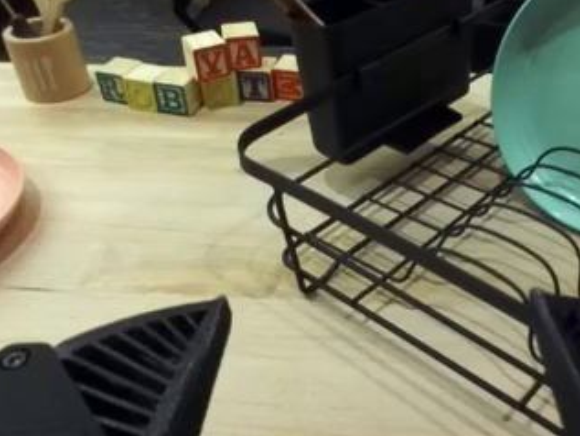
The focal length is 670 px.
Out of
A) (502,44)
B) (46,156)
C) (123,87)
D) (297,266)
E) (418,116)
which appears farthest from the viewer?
(123,87)

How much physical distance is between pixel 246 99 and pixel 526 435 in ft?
1.306

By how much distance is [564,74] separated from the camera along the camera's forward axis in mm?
429

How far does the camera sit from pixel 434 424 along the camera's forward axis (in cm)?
32.6

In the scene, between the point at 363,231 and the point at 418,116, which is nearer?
the point at 363,231

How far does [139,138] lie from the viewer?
22.65 inches

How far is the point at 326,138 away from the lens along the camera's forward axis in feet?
1.492

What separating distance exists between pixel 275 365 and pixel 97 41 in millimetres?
2722

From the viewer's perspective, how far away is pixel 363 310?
1.212 ft

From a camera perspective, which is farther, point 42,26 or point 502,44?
point 42,26

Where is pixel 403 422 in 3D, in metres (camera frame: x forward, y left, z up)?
(0.329, -0.057, -0.103)

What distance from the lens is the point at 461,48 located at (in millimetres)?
495

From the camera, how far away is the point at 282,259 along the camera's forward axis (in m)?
0.429

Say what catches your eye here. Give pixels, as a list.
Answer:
- black wire rack (416,224)

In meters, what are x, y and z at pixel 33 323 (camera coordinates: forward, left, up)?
(0.414, 0.150, -0.063)

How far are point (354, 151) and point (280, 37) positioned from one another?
1459 mm

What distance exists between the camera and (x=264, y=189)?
503 millimetres

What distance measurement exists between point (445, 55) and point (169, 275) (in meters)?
0.249
